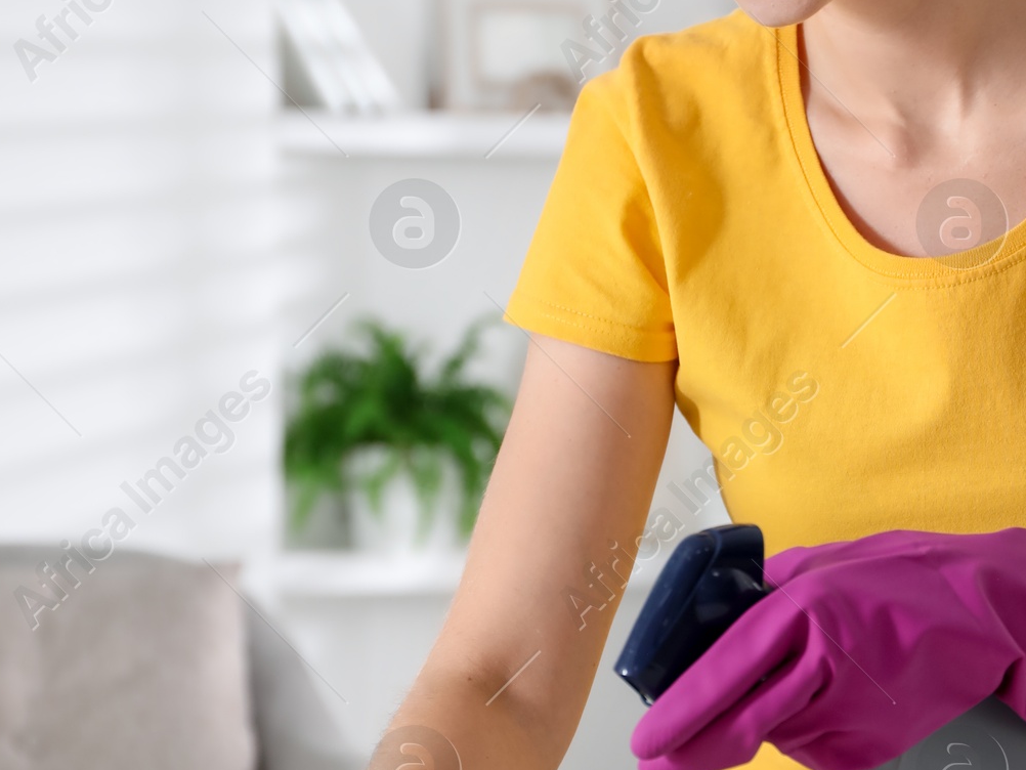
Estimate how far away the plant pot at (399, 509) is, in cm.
267.6
